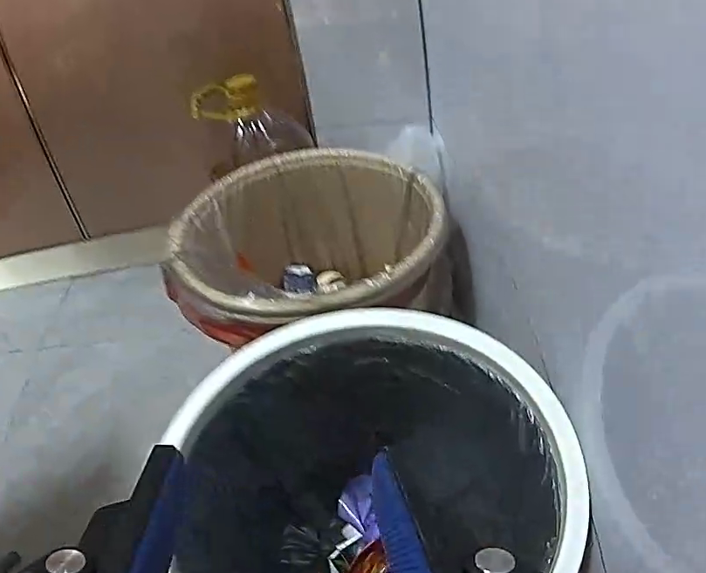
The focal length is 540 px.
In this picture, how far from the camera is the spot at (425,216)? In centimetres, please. The spot at (425,216) appears at a camera distance of 54.0cm.
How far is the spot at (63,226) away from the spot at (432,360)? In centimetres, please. The 3D distance between the spot at (63,226) and the spot at (432,360) comes to 80.5cm.
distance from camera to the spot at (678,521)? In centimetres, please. The depth of the spot at (678,521) is 16.4cm.
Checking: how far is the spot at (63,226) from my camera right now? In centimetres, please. The camera's distance to the spot at (63,226) comes out to 87.9cm.
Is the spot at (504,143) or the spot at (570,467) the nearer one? In the depth comparison of the spot at (504,143) and the spot at (570,467), the closer one is the spot at (570,467).
